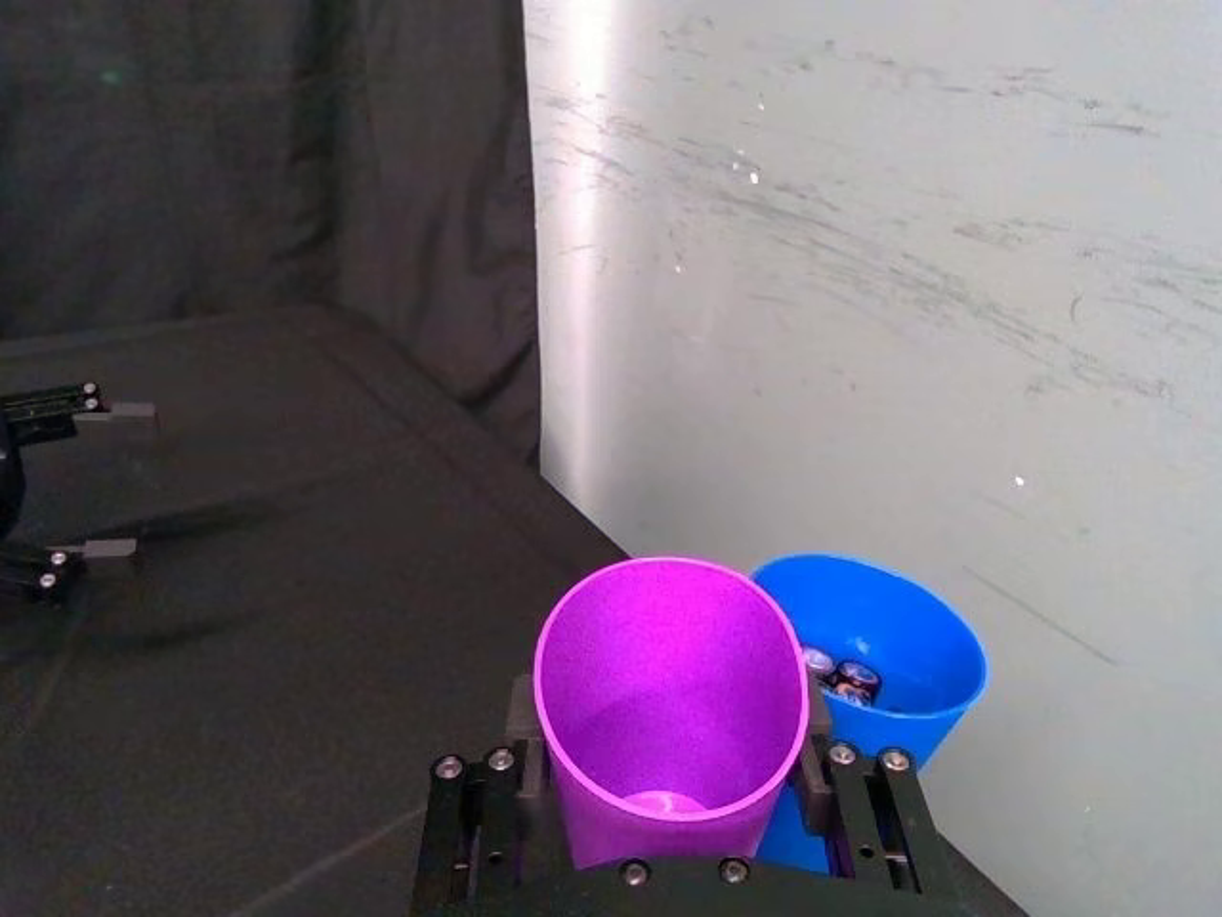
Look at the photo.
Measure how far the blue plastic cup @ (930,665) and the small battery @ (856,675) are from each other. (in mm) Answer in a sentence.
The distance from the blue plastic cup @ (930,665) to the small battery @ (856,675) is 22 millimeters.
